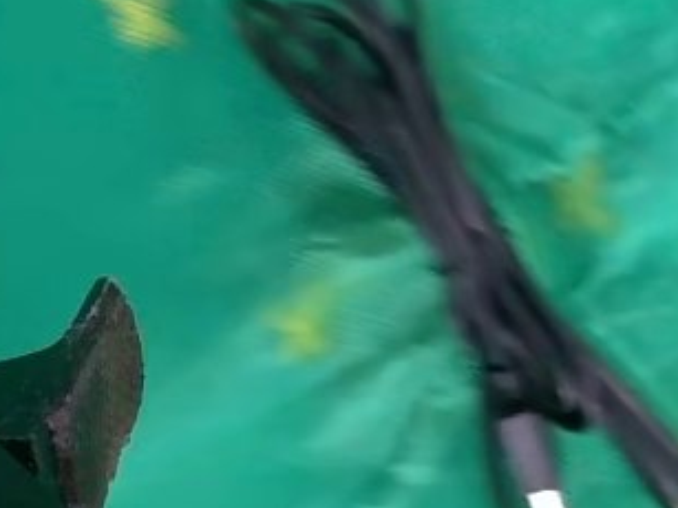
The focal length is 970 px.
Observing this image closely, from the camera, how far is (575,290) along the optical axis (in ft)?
0.651

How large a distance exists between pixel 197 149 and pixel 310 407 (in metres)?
0.055

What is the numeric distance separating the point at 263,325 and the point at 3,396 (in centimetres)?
7.9

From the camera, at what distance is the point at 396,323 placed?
0.194 m

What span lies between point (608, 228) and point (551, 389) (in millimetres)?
36

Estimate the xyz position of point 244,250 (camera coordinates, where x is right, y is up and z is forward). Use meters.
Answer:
(-0.018, 0.001, 0.190)

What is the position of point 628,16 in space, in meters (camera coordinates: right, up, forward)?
(0.062, 0.051, 0.202)

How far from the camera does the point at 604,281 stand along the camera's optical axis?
0.199 meters

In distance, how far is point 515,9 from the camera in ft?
0.655

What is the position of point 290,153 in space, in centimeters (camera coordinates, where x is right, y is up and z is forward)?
(-0.9, 2.0, 19.3)

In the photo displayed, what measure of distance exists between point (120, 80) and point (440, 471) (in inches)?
3.94

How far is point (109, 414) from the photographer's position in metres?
0.128

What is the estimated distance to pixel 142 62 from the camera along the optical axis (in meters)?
0.189

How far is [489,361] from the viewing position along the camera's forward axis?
19.6 centimetres

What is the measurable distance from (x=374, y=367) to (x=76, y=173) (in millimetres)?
69

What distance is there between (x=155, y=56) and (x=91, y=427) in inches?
3.59

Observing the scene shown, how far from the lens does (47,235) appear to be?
0.607ft

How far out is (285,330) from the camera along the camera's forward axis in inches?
7.51
